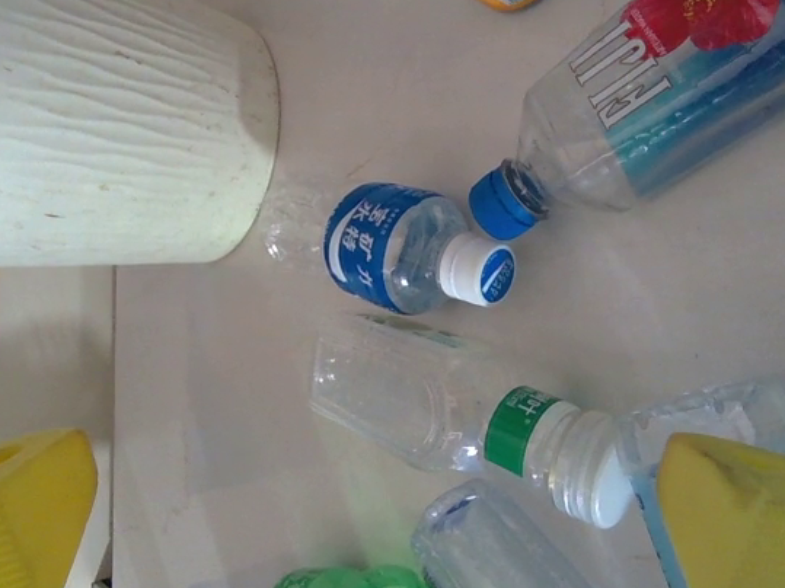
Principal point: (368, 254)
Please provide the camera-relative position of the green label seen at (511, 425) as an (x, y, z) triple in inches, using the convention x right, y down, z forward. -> 2.2, 2.7, 8.9
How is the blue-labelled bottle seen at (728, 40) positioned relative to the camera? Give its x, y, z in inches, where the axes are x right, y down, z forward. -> 4.3, -2.6, 6.7
